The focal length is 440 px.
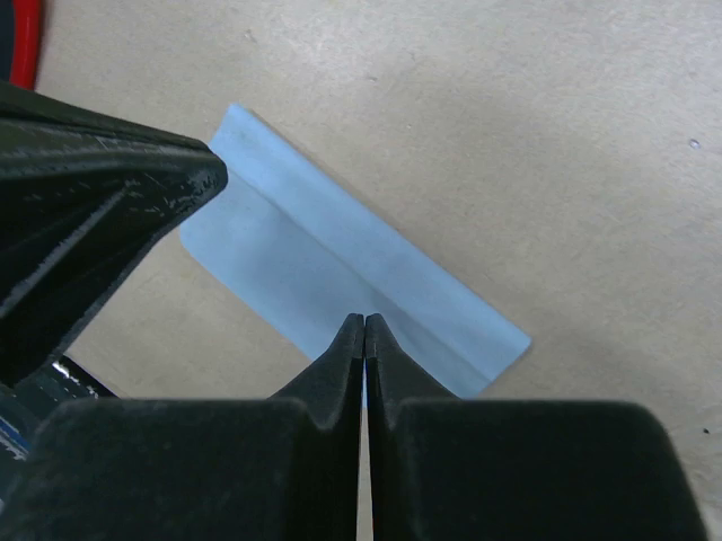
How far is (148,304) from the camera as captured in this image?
0.206 m

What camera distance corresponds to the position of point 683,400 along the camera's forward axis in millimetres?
146

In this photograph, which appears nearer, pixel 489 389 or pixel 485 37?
pixel 485 37

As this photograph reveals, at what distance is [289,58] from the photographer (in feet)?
0.524

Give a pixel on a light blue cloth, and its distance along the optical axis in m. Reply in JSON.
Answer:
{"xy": [340, 254], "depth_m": 0.170}

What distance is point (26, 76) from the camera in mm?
193

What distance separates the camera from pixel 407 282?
16.4 centimetres

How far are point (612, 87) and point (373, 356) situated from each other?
0.109 meters

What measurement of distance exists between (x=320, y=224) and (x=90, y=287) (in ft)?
0.263

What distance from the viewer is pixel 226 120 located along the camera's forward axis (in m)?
0.172

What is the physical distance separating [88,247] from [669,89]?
166 mm

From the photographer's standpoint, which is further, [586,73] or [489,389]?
[489,389]

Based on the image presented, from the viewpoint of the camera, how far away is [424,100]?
14.9 centimetres

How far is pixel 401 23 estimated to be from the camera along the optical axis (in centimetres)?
14.6

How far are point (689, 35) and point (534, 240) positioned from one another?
7.1 centimetres

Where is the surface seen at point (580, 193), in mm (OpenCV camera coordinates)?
(68, -27, 141)

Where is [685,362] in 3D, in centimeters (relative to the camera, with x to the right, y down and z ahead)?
(10.4, 2.8, 14.3)

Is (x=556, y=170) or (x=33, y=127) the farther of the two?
(x=556, y=170)
